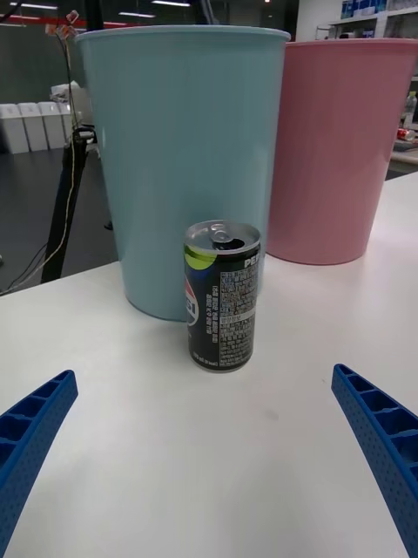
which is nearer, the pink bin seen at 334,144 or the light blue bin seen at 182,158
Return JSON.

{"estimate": "light blue bin"}

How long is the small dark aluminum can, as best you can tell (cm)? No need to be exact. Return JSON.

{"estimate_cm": 11}

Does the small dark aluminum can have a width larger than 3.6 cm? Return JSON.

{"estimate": true}

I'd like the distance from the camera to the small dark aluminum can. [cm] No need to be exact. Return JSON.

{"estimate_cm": 23}

